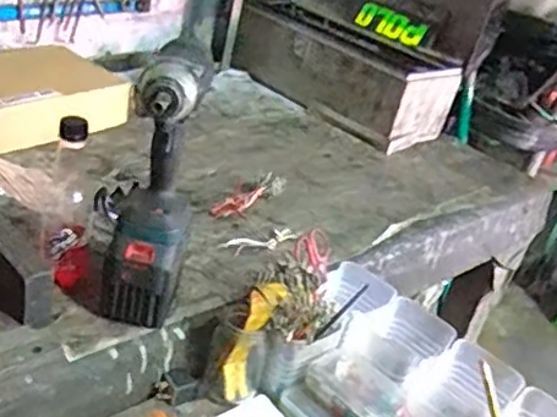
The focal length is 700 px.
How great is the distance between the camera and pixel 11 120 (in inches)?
40.33

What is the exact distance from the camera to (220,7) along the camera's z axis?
1.57 metres

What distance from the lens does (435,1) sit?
4.949ft

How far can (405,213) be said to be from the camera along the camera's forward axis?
3.790 feet

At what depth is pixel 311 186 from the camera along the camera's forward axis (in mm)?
1153

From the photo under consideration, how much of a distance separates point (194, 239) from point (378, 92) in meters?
0.57

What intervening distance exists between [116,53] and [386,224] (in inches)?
25.46

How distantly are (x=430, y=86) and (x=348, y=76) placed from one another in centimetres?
15.5

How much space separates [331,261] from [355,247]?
86mm

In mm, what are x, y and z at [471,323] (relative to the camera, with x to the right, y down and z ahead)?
(374, 229, 1427)

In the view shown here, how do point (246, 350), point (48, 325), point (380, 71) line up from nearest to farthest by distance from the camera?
point (48, 325), point (246, 350), point (380, 71)

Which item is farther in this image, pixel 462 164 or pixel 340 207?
pixel 462 164

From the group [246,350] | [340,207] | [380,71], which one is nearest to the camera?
[246,350]

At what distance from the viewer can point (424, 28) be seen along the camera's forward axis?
1.53 m

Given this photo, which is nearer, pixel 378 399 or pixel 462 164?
pixel 378 399

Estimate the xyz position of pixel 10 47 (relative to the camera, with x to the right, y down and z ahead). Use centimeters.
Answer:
(-47.1, -28.3, 119.8)

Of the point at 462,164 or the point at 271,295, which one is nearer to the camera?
the point at 271,295

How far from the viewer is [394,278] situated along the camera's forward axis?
3.490 feet

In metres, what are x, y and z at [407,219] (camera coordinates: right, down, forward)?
(0.197, 0.019, 1.138)

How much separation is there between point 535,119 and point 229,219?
2.560 feet

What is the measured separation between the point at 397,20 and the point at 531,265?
89.1cm

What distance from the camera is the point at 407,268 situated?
1079 mm

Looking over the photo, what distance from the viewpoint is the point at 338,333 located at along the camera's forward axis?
831mm
